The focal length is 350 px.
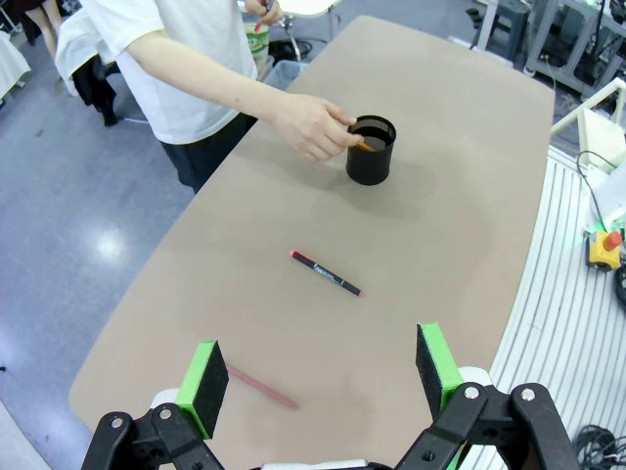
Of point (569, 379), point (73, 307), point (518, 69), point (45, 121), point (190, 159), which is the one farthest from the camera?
point (45, 121)

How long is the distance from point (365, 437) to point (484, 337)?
0.246 metres

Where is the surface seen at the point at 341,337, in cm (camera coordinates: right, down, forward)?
(4.0, 14.7, 53.4)

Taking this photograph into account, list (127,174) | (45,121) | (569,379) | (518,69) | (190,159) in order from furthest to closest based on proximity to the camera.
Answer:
(45,121) → (518,69) → (127,174) → (190,159) → (569,379)

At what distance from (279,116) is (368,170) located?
7.29 inches

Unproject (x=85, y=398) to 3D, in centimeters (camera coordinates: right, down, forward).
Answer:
(-41.1, 27.8, 49.8)

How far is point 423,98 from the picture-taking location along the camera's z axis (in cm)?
73.5

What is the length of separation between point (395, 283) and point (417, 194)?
178 millimetres

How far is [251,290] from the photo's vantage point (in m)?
0.572

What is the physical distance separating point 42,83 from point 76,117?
1094 mm

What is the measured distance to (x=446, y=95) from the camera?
0.740m

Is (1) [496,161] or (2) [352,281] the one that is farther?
(1) [496,161]

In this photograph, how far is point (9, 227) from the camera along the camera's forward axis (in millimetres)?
1796

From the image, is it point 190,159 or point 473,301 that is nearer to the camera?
point 473,301

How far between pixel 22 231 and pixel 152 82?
1948 mm

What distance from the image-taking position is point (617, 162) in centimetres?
78.4

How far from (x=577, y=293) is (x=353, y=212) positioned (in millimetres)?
571

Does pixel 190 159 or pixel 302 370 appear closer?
pixel 302 370

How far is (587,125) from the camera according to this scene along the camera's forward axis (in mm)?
959

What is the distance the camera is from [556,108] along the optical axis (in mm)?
1914

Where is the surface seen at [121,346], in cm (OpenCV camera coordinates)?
(-33.8, 18.1, 53.8)

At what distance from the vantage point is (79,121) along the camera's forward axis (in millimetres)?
2156

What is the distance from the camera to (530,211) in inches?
23.87
